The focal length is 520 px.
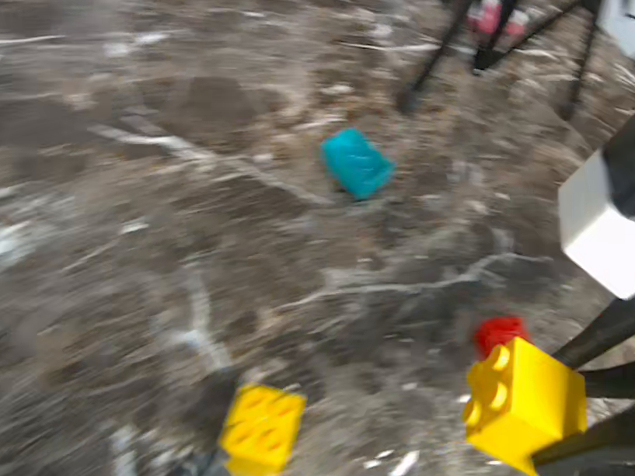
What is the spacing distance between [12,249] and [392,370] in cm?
23.1

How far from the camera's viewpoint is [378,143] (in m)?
0.464

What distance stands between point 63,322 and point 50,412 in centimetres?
4.6

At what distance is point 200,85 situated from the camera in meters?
0.460

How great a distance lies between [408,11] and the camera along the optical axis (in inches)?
22.87

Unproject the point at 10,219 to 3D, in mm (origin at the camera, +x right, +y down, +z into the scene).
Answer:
(-171, -14, 377)

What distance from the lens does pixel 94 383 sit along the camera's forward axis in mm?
336

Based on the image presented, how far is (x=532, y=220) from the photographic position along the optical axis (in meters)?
0.448

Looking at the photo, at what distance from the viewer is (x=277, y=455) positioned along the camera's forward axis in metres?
0.289

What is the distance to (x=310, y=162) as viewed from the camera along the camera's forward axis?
17.29 inches

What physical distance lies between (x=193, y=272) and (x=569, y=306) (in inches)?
11.18

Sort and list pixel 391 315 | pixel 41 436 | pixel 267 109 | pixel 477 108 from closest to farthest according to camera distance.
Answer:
pixel 41 436
pixel 391 315
pixel 267 109
pixel 477 108

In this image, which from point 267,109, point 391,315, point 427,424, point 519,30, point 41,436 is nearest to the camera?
point 41,436

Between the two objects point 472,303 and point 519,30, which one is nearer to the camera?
point 472,303

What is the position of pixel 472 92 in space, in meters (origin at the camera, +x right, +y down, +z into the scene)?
(0.163, -0.146, 0.529)

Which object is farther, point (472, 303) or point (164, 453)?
point (472, 303)

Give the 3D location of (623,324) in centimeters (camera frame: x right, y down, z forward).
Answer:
(12.2, 3.4, 19.1)

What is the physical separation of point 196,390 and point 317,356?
6.9 centimetres

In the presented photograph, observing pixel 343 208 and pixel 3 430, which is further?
pixel 343 208

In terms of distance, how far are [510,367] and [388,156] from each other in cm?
28.0

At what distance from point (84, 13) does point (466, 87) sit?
341 millimetres

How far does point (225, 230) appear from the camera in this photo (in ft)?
1.296

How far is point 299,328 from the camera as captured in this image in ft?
1.202
